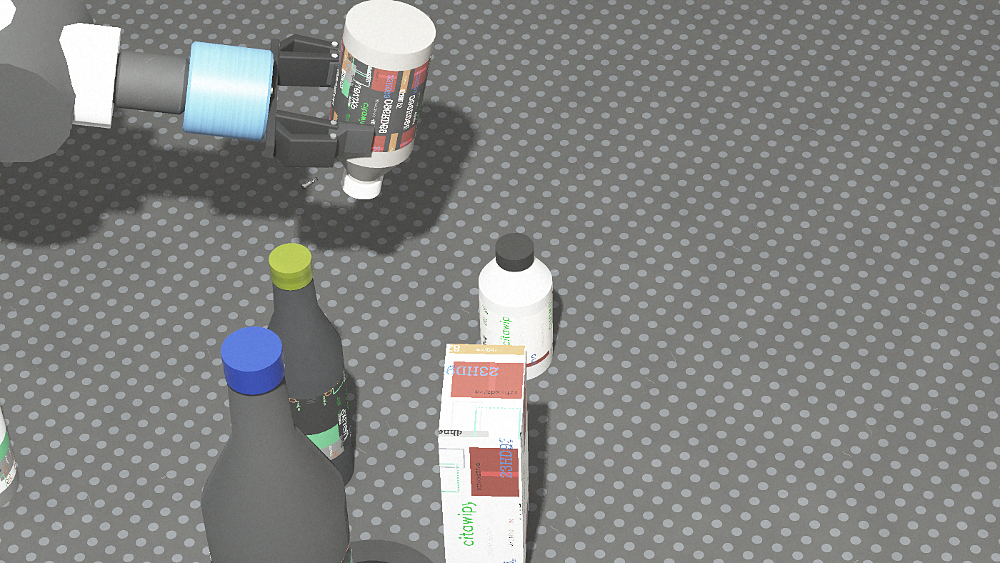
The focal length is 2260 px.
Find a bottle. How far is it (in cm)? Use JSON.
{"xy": [381, 86], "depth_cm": 161.0}
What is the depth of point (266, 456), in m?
1.143
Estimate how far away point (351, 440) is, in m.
1.726
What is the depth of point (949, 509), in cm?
171.1
